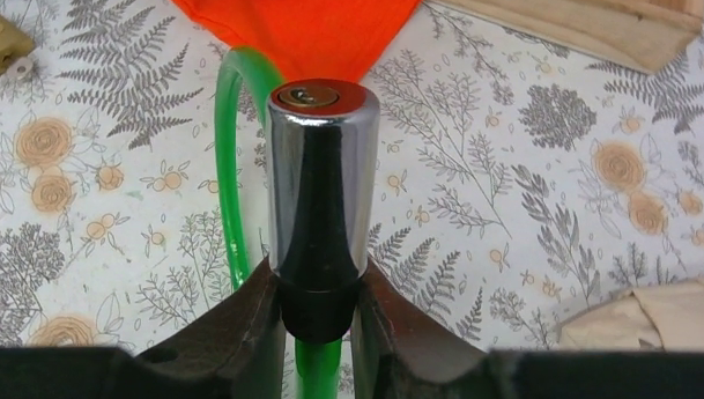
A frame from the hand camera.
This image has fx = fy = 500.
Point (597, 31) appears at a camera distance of 40 cm.
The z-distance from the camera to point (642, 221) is 38 cm.
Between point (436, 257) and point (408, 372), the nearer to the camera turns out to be point (408, 372).
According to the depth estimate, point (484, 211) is 37 cm from the camera.
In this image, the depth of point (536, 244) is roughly 36 cm.
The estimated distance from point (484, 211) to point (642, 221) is 12 cm.
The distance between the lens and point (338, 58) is 39 cm.
